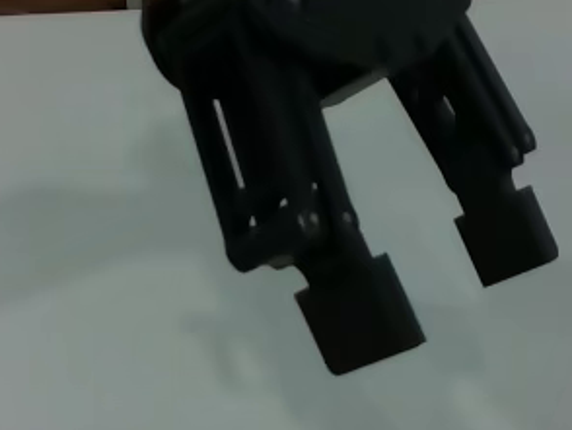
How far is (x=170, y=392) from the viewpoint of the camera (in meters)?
0.433

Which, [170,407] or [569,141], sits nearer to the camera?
[170,407]

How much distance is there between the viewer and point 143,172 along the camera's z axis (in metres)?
0.541

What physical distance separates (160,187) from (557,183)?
0.612 feet

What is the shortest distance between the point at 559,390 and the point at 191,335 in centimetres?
14.4

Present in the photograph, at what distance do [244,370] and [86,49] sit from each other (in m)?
0.247

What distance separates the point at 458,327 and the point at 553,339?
38 millimetres

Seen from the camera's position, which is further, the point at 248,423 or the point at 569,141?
the point at 569,141

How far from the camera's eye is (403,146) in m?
0.574

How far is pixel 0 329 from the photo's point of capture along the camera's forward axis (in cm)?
45.3

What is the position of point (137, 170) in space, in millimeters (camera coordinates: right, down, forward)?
(-68, -20, 543)

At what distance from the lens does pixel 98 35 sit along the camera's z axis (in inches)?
25.00

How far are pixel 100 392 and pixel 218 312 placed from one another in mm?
63

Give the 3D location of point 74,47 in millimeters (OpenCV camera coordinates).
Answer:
(-110, -87, 624)

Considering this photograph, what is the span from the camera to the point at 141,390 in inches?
17.03

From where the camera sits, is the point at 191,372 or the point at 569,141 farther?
the point at 569,141

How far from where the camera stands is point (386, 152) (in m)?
0.569

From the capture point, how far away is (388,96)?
61.0cm

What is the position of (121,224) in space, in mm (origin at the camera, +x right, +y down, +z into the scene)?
(-71, 4, 510)

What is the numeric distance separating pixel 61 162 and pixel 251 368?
15.6 cm

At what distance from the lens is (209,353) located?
450 millimetres
